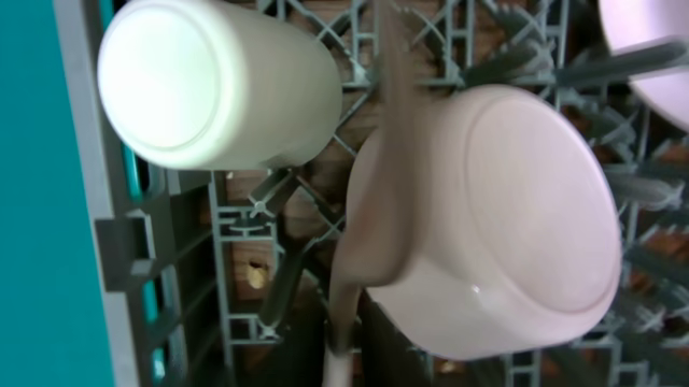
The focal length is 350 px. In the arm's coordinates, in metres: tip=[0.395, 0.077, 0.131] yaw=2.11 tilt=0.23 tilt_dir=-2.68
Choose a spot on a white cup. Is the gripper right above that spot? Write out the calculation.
White cup: at (221, 87)
Where the gripper would land: (340, 320)
Gap right in the picture ≈ -0.036 m
Gap up in the picture ≈ 0.064 m
Picture right, in the arm's axes = (cos(yaw), sin(yaw)) = (cos(2.11), sin(2.11)) = (-0.513, 0.858)
Picture up, in the arm's axes = (-sin(yaw), cos(yaw)) = (-0.858, -0.513)
Move = gap right × picture right + gap up × picture up = -0.036 × (-0.513, 0.858) + 0.064 × (-0.858, -0.513) = (-0.036, -0.064) m
New position = tip + move = (0.395, 0.077) + (-0.036, -0.064) = (0.359, 0.013) m
Length of the move = √((-0.036)² + (-0.064)²) = 0.073 m
Lined up (within 0.02 m)? 0.073 ≥ 0.02, so no
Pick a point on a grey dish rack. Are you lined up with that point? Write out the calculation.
Grey dish rack: at (162, 248)
Where the gripper would land: (340, 320)
Gap right in the picture ≈ -0.080 m
Gap up in the picture ≈ -0.002 m
Picture right, in the arm's axes = (cos(yaw), sin(yaw)) = (cos(2.11), sin(2.11)) = (-0.513, 0.858)
Picture up, in the arm's axes = (-sin(yaw), cos(yaw)) = (-0.858, -0.513)
Move = gap right × picture right + gap up × picture up = -0.080 × (-0.513, 0.858) + (-0.002) × (-0.858, -0.513) = (0.043, -0.068) m
New position = tip + move = (0.395, 0.077) + (0.043, -0.068) = (0.438, 0.009) m
Length of the move = √(0.043² + (-0.068)²) = 0.080 m
Lined up (within 0.02 m)? 0.080 ≥ 0.02, so no
